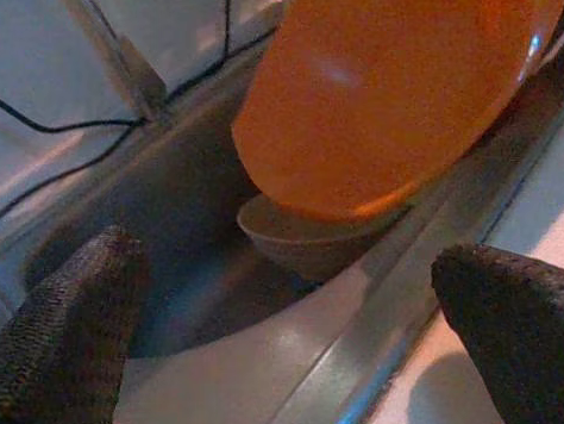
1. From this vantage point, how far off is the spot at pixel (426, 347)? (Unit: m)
Roughly 0.134 metres from the viewpoint.
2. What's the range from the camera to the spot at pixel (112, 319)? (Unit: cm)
Approximately 8.0 centimetres.
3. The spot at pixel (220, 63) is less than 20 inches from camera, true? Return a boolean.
False
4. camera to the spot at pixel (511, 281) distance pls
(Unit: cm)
I'd say 7.9 centimetres.
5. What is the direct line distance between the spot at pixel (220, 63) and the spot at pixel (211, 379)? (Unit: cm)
About 52.8 centimetres.
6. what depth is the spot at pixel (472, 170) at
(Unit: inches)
About 7.5 inches from the camera.
